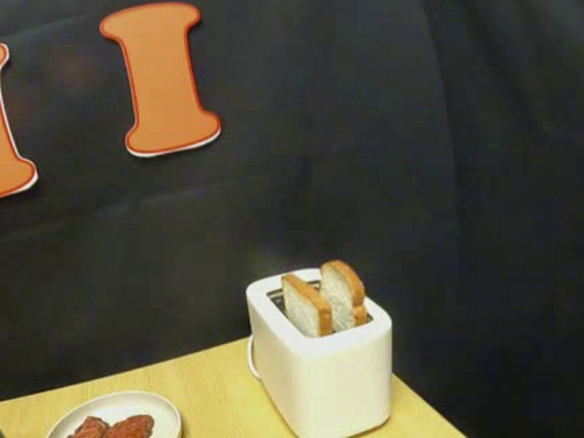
<question>Distance from point column 360, row 344 to point column 530, row 197? Use cm.</question>
<answer>53.6 cm</answer>
<question>Kindly provide the distance between point column 26, row 363 and point column 581, row 360. Use cm.</question>
<answer>104.9 cm</answer>
<question>Distance of point column 26, row 363 from the lens? Use cm.</question>
<answer>66.5 cm</answer>
<question>What is the distance between the camera and point column 581, row 360? Use cm.</question>
<answer>65.2 cm</answer>
<question>I need to know which is nearer the camera, point column 360, row 344 or point column 299, row 238.</question>
<answer>Point column 360, row 344</answer>
<question>How far does the camera sit from point column 527, row 21? Use cm.</question>
<answer>64.1 cm</answer>
<question>Guess how far point column 30, row 389 is from the lens. Use cm.</question>
<answer>67.5 cm</answer>
